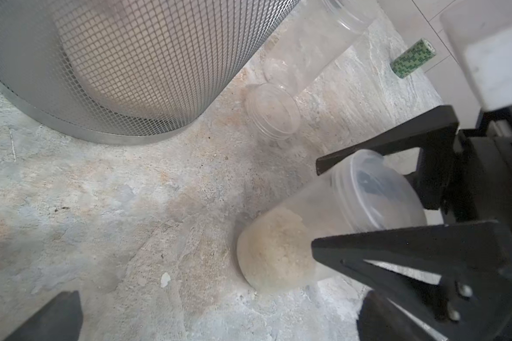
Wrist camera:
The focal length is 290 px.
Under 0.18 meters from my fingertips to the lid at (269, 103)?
No.
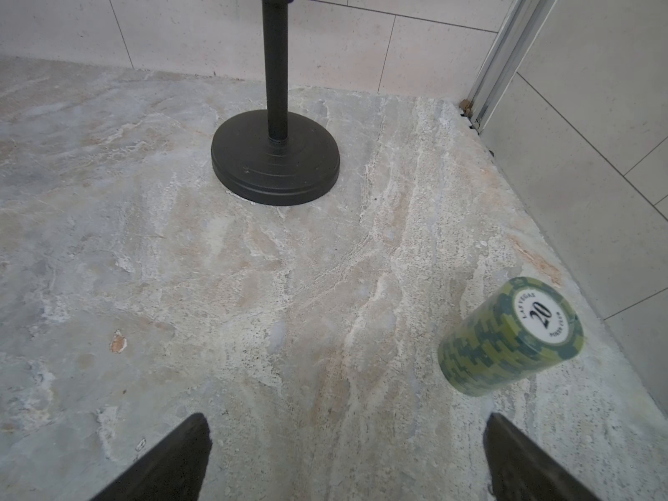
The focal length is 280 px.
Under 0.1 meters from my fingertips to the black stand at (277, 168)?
No.
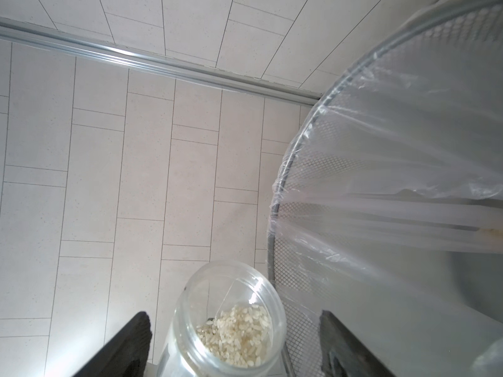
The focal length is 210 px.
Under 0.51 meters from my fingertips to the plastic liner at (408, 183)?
Yes.
